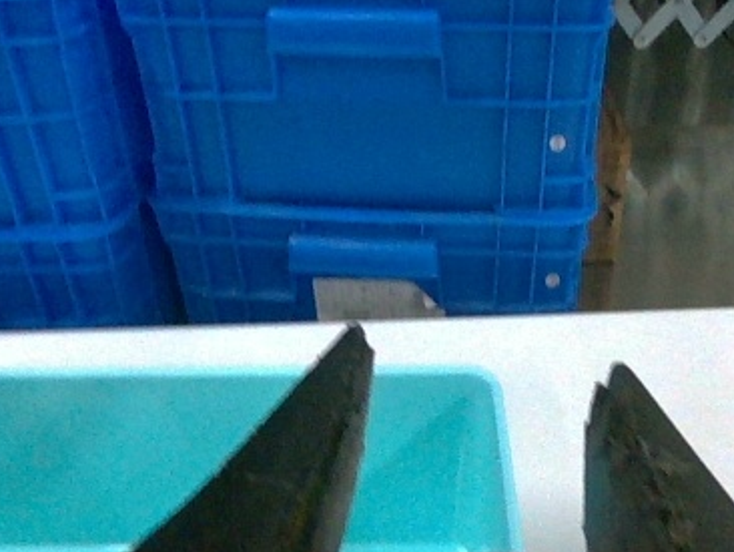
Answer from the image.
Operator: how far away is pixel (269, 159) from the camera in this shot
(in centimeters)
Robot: 54.3
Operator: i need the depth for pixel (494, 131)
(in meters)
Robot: 0.514
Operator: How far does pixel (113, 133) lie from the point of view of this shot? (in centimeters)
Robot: 53.7
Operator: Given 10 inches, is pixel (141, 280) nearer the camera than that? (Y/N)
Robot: N.
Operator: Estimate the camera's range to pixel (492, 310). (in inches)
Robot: 23.0
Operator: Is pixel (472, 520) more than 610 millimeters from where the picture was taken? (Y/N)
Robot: N.
